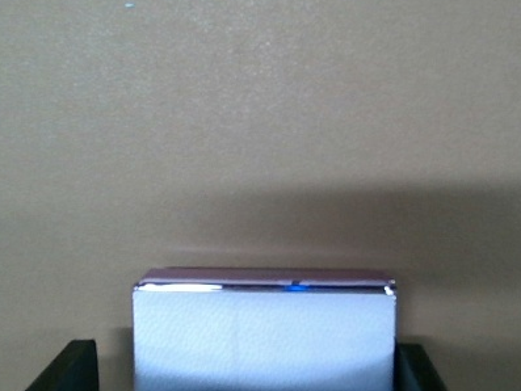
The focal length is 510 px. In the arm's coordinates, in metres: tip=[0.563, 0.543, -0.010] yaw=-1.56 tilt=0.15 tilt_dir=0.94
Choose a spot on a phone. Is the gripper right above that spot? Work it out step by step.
Phone: at (247, 370)
Going straight down, the gripper lands at: (252, 356)
Gap right in the image ≈ 0.004 m
Gap up in the image ≈ 0.007 m (measured in the arm's xy plane; from this camera angle, the point appears below the landing spot)
Image right, in the arm's axes = (cos(yaw), sin(yaw)) = (cos(-1.56), sin(-1.56)) = (0.011, -1.000)
Image up, in the arm's axes = (-sin(yaw), cos(yaw)) = (1.000, 0.011)
Move = gap right × image right + gap up × image up = 0.004 × (0.011, -1.000) + 0.007 × (1.000, 0.011) = (0.007, -0.004) m
New position = tip + move = (0.563, 0.543) + (0.007, -0.004) = (0.570, 0.539) m
Distance to move = √(0.007² + (-0.004)²) = 0.008 m
Lined up (within 0.02 m)? 0.008 < 0.02, so yes
